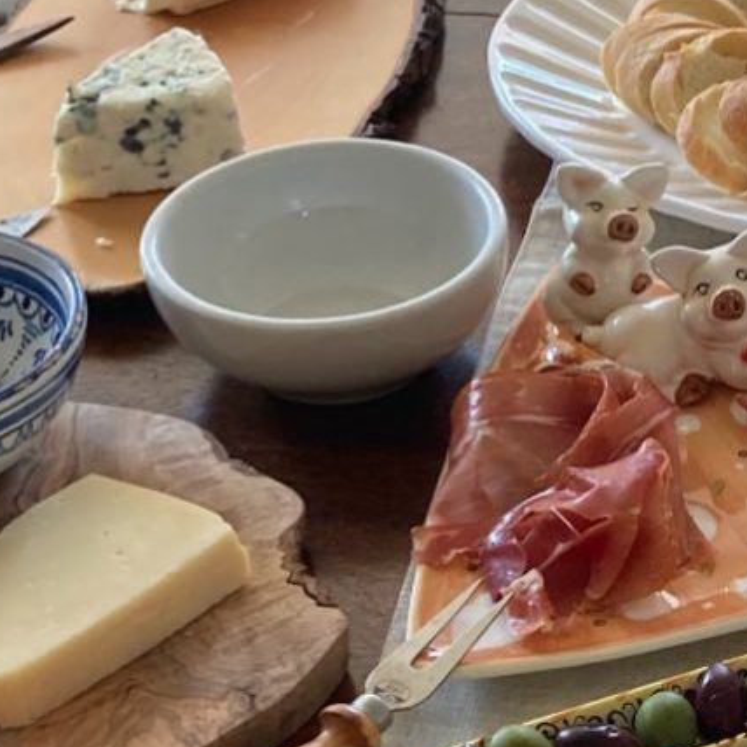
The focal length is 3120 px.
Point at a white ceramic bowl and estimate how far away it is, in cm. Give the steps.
Pixel: (327, 262)
Edge pixels: (147, 278), (505, 250)
Apparent span = sqrt((505 - 147)**2 + (278 - 250)**2) = 359 px
Actual span ~ 13.0 cm
Depth = focal length * actual span / apparent span = 3120 * 13.0 / 359 = 113.0 cm
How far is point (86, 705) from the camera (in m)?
0.980
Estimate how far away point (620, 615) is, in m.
1.007
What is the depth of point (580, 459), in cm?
104.3
